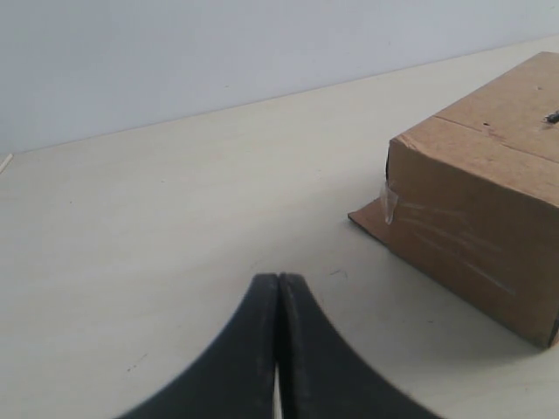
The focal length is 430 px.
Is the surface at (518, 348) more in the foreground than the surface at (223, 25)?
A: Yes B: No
A
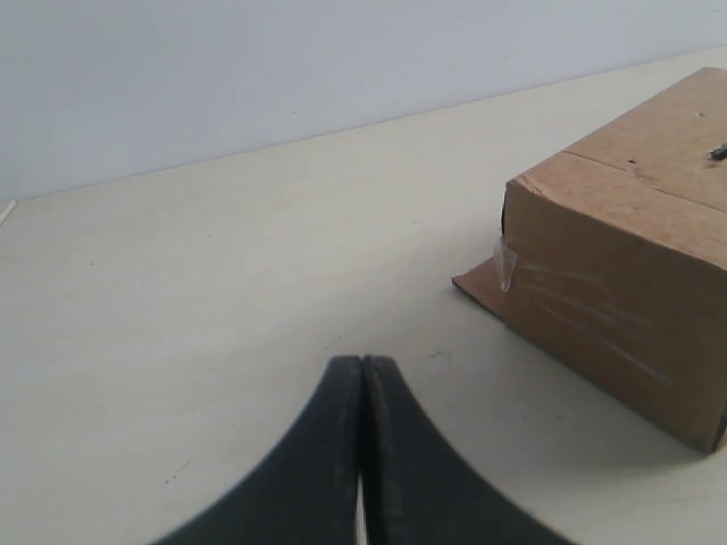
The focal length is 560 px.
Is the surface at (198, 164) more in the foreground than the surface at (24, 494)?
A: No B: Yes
A
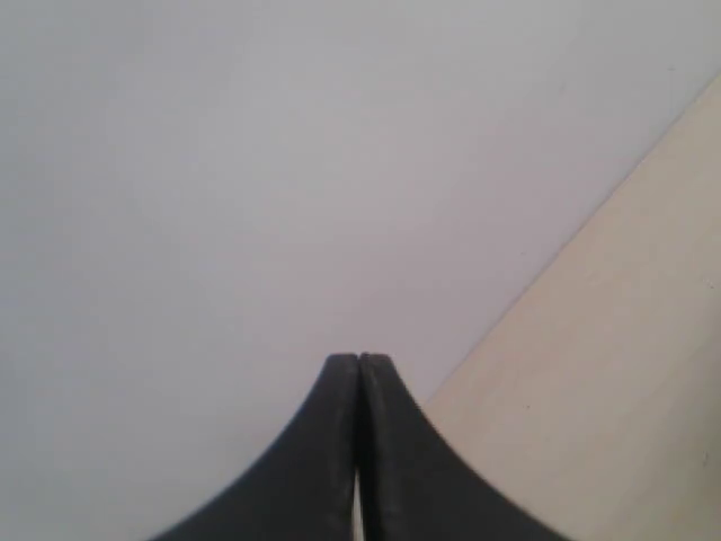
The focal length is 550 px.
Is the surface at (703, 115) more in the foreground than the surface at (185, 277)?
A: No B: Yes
B
